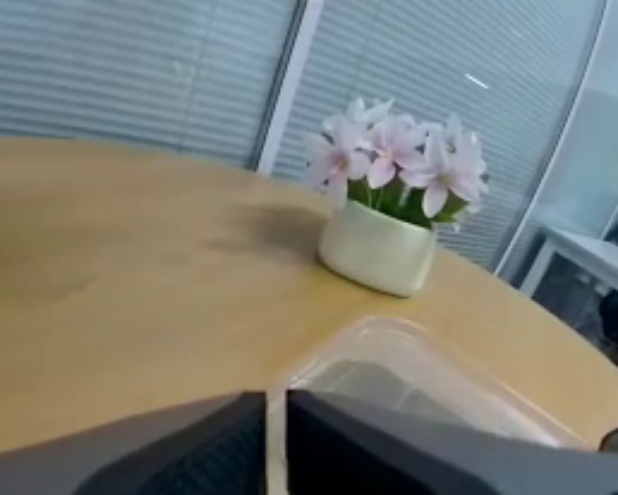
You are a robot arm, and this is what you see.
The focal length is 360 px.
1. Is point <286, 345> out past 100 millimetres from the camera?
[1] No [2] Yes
[2]
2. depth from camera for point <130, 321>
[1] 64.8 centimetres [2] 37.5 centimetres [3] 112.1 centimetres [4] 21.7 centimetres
[4]
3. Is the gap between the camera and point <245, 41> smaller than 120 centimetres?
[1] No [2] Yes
[2]
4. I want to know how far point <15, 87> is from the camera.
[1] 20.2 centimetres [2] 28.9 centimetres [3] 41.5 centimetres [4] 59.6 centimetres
[3]
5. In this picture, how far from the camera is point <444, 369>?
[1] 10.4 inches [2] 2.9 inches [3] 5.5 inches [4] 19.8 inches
[1]
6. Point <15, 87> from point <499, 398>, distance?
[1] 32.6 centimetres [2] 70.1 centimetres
[2]
